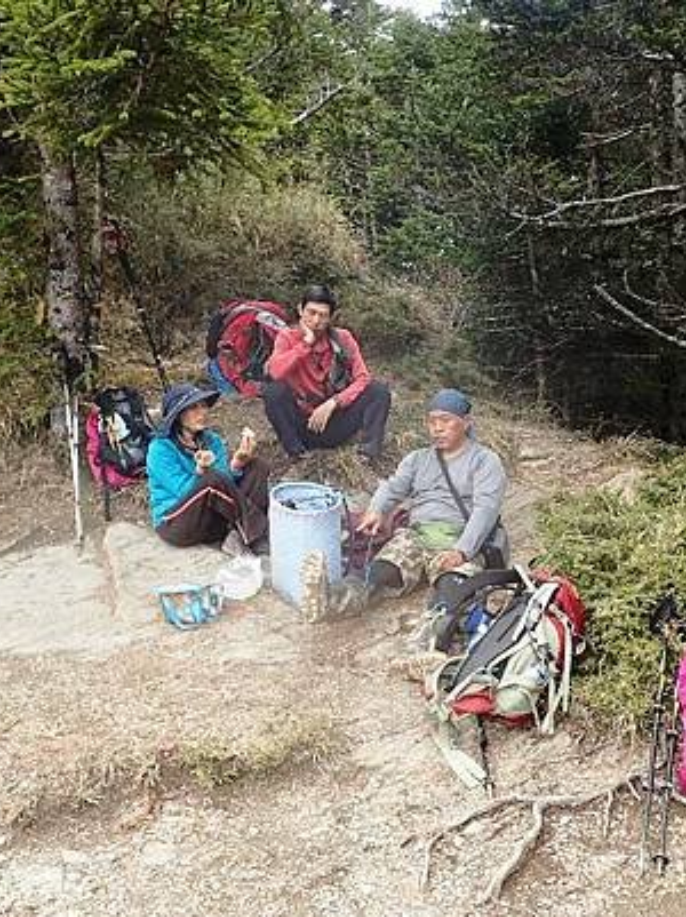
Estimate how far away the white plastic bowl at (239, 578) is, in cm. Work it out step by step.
Endpoints: (215, 578), (264, 578)
Physical span ≈ 27.8 cm
Apparent span = 264 − 215 = 49 px
Focal length ≈ 1050 px
Distance = focal length × physical span ÷ apparent span = 1050 × 27.8 ÷ 49 = 595.7 cm
